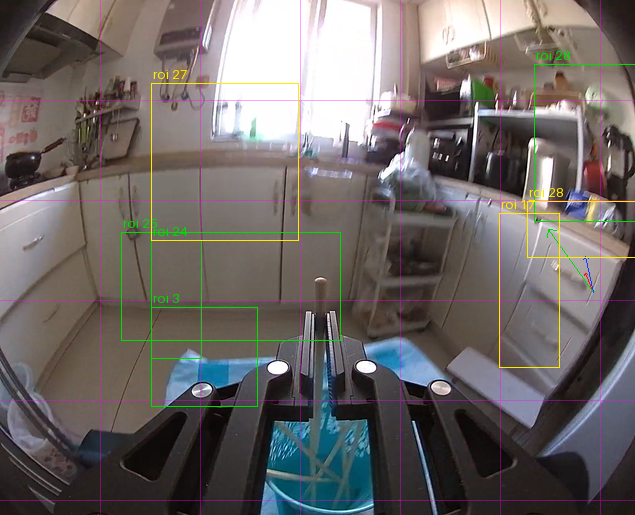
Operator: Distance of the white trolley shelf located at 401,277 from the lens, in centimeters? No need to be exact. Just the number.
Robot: 98
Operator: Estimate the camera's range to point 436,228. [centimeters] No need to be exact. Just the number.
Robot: 107
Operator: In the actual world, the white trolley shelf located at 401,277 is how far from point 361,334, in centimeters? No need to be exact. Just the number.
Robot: 35
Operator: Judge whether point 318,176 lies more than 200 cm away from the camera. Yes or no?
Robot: No.
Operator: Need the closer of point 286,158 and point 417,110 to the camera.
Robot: point 286,158
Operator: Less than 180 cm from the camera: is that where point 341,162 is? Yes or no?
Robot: Yes.
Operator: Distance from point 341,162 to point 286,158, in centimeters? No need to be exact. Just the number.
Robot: 24
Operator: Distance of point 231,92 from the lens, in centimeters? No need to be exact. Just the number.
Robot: 124
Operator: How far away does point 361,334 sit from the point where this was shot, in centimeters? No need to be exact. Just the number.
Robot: 111
